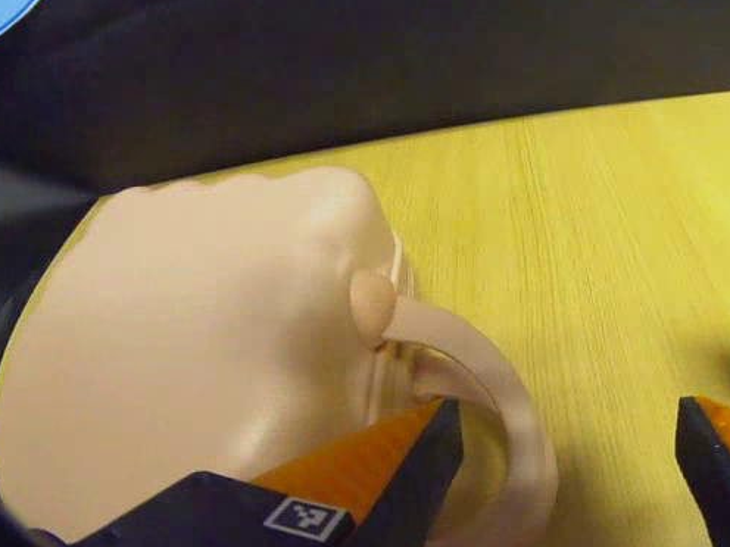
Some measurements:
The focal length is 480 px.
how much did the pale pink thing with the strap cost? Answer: i can't tell its price from the photo.
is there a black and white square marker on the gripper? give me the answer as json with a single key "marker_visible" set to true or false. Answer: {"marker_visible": true}
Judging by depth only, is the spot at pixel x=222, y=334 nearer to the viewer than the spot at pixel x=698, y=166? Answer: Yes
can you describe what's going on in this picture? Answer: a pale pink, bag-like item with a curved strap is lying on a yellowish wood-grain surface, with a dark backdrop behind it. the black and orange fingers of a gripper reach in from the bottom and right, and one of them is right by the strap.
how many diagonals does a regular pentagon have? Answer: a regular pentagon has five diagonals.
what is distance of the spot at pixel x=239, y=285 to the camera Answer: Approximately 7.8 inches
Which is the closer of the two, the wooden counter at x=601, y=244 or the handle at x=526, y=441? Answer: The handle
